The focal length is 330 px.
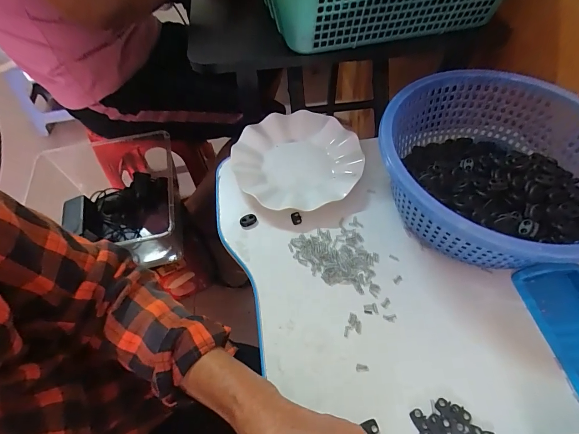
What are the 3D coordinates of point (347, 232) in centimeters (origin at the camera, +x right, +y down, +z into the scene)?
(7.4, 2.0, 41.6)

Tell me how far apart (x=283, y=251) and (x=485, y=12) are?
48.7 cm

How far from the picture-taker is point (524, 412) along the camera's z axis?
300mm

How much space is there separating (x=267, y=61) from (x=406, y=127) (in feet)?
0.712

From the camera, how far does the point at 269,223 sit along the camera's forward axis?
0.430 meters

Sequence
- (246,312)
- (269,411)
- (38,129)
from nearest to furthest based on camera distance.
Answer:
1. (269,411)
2. (246,312)
3. (38,129)

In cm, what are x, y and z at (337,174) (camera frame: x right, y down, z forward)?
(6.9, -6.0, 46.6)

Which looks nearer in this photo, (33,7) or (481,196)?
(481,196)

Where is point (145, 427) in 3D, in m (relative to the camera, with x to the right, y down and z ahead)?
(-0.153, 0.225, 0.352)

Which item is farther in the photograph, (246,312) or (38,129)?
(38,129)

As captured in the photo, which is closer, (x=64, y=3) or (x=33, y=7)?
(x=64, y=3)

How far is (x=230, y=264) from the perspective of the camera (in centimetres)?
100.9

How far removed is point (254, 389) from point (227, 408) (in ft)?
0.079

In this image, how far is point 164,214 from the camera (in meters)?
0.839

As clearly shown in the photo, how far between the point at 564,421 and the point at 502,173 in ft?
0.867

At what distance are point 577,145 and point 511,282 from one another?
0.691 feet

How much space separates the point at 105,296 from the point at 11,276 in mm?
83

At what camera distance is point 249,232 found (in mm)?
423

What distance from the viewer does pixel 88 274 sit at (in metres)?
0.309

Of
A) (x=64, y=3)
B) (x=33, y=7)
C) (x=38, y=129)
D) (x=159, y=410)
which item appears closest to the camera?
(x=159, y=410)

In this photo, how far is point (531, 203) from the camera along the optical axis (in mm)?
365

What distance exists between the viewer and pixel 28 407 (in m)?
0.273

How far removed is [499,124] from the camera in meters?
0.479
